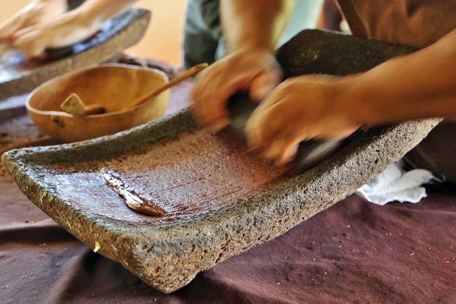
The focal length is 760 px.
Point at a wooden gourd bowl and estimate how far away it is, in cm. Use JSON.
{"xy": [102, 93], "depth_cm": 118.8}
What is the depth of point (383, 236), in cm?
90.5
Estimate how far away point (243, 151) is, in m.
0.932
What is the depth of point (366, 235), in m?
0.909
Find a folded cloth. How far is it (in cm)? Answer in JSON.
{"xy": [396, 186], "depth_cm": 99.7}
